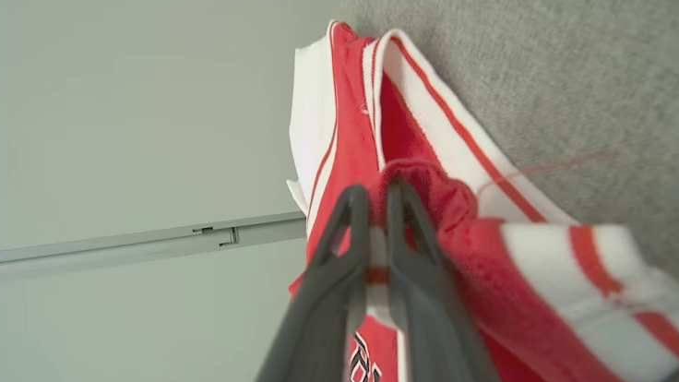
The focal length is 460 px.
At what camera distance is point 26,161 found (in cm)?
61.1

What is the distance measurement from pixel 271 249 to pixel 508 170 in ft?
2.50

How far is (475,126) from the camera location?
125mm

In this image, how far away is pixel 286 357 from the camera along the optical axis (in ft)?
0.21

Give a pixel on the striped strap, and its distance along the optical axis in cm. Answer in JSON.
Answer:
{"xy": [565, 272], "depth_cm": 8.0}

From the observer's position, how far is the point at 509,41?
11.0 centimetres

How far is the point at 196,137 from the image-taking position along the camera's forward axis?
0.66 metres

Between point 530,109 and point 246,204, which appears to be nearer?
point 530,109

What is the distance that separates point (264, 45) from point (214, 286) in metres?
0.48

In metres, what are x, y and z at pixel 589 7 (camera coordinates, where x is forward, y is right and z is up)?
(0.086, 0.050, 0.037)

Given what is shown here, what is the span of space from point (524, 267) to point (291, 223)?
74.6cm

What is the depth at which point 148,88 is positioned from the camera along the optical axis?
59.2 cm

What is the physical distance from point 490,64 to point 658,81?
48mm

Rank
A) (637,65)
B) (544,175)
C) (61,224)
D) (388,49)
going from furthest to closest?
(61,224), (388,49), (544,175), (637,65)

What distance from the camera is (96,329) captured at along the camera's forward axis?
0.85 meters

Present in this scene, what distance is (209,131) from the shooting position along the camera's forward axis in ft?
2.17

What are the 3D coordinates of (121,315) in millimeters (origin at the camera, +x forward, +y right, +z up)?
(847, -392, -222)

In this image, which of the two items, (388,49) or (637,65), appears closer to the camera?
(637,65)
